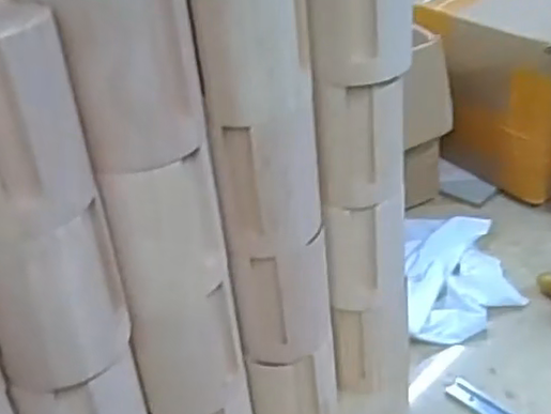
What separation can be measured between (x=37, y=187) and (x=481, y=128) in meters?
0.624

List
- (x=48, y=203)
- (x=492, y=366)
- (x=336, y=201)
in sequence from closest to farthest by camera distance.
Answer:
(x=48, y=203)
(x=336, y=201)
(x=492, y=366)

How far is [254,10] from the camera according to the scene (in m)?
0.390

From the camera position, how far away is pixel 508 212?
81.0 cm

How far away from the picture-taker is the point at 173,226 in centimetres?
41.5

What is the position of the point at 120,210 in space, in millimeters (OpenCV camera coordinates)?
(-88, 2, 396)

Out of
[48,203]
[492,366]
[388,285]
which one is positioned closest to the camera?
[48,203]

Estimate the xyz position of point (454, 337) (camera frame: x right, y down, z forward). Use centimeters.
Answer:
(16.8, 12.3, 65.4)

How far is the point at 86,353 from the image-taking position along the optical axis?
38.9 cm

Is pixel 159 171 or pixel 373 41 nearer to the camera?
pixel 159 171

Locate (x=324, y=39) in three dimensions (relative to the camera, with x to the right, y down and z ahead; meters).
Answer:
(0.031, -0.107, 0.441)

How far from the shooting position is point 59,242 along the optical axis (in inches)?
13.88

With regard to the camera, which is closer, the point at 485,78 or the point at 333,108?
the point at 333,108

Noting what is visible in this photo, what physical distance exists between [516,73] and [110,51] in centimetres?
53.7

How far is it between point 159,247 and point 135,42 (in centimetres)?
12.9

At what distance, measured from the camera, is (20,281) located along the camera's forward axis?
1.152 ft

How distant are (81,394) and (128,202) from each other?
115mm

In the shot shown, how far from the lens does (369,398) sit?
607 millimetres

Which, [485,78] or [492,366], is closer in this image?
[492,366]

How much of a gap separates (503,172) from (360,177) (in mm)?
398

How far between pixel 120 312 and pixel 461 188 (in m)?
0.534

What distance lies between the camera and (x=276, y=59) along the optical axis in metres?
0.406

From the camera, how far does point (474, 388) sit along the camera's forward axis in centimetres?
60.2
